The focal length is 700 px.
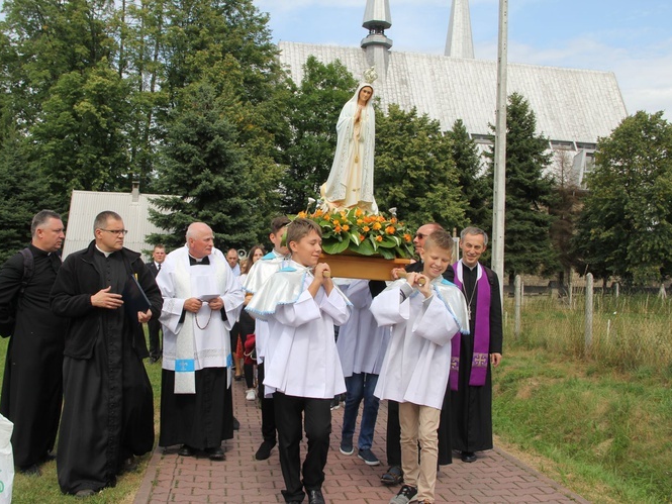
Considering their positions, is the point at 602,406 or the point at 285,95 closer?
the point at 602,406

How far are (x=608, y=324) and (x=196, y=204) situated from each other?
1392cm

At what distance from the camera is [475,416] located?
22.3ft

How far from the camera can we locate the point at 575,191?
43.9 m

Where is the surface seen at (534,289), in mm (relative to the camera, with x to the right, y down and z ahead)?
(12332, 2329, 43583)

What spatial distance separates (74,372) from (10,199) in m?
23.6

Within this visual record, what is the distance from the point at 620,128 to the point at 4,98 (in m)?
31.3

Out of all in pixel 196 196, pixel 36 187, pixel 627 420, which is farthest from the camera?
pixel 36 187

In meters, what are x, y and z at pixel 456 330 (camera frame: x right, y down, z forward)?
(0.87, 0.57, 5.05)

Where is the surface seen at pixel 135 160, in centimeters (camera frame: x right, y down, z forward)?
(-943, -434, 3259)

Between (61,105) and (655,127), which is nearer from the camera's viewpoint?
(61,105)

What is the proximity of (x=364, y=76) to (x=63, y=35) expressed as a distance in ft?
92.7

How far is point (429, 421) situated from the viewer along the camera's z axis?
5074 mm

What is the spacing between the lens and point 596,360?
995cm

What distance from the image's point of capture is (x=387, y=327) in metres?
6.48

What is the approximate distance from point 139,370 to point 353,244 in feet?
6.87

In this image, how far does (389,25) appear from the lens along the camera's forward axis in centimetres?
5357

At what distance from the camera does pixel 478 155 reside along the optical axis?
42976mm

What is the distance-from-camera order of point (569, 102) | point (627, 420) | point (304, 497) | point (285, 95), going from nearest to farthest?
point (304, 497) → point (627, 420) → point (285, 95) → point (569, 102)

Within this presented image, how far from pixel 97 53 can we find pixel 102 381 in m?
31.0

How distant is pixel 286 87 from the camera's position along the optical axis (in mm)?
38607

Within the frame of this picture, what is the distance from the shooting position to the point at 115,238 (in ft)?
18.7

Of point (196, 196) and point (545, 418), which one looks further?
point (196, 196)
